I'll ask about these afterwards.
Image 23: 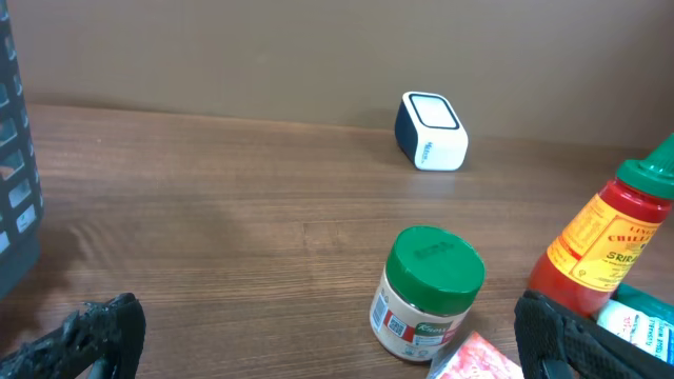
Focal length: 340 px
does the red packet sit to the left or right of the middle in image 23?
Right
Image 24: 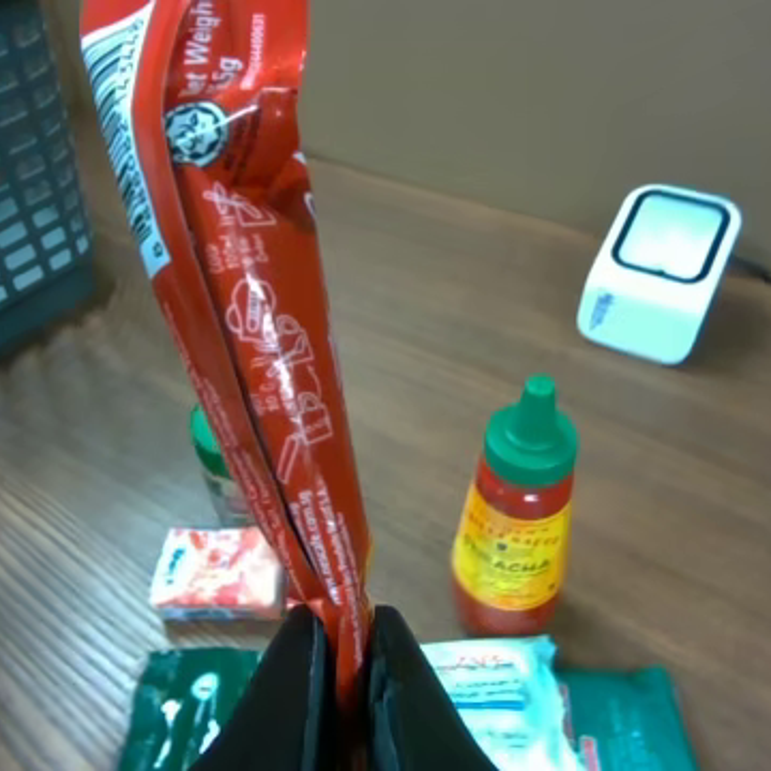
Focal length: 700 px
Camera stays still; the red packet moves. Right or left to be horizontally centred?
Right
